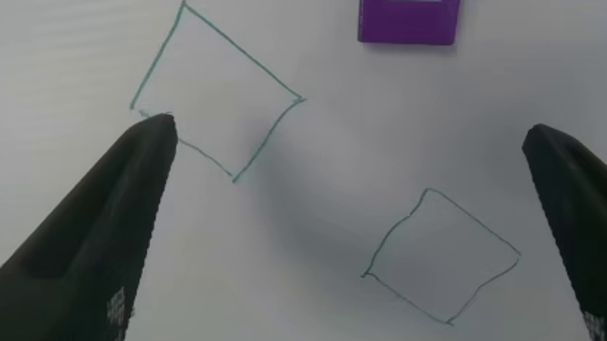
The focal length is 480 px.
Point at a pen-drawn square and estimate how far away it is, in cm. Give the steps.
Location: (206, 84)
Endpoints: (157, 55), (268, 138)
Size in the image = √((268 − 157)² + (138 − 55)²) = 139 px
Real size ≈ 5.0 cm
Distance from the camera = focal length × real size ÷ size in the image = 480 × 5.0 ÷ 139 = 17.3 cm
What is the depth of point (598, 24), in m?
0.154
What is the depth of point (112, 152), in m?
0.103
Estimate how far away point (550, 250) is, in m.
0.189
